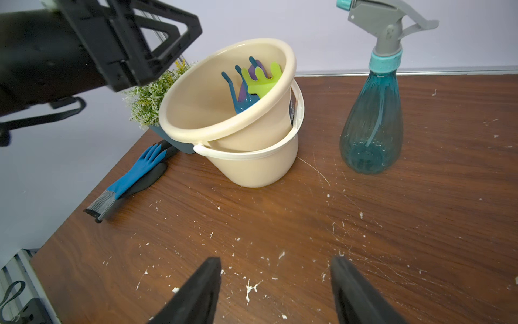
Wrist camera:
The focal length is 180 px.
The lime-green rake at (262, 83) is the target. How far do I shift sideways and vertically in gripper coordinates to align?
0.01 m to the left, then 0.06 m up
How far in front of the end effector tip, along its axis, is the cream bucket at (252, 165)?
0.20 m
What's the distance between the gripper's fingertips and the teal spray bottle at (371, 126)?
0.23 m
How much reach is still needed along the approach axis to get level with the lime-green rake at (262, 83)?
0.29 m
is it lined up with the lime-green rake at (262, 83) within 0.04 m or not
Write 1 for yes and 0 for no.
0
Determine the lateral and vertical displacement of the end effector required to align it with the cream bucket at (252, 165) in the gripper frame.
0.03 m to the left, then 0.05 m down
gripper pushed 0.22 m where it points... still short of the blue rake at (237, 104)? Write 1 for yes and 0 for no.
1
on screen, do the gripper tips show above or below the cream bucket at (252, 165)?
below
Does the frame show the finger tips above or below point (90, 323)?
above
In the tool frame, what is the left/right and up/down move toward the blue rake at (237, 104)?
0.06 m to the left, then 0.03 m up
